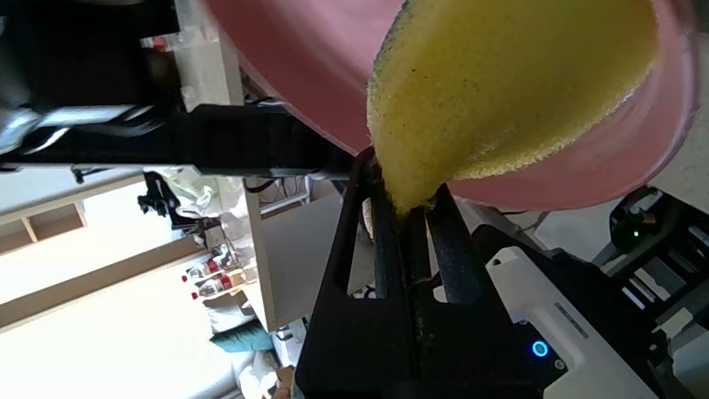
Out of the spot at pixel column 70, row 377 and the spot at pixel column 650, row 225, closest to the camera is the spot at pixel column 650, row 225.
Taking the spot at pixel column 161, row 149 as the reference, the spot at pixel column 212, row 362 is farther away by three thousand six hundred fifty millimetres.
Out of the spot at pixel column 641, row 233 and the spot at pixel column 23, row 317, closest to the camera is the spot at pixel column 641, row 233.
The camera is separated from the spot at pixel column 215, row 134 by four hundred seventy-seven millimetres.
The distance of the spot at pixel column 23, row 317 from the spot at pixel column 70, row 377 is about five hundred ninety-five millimetres.
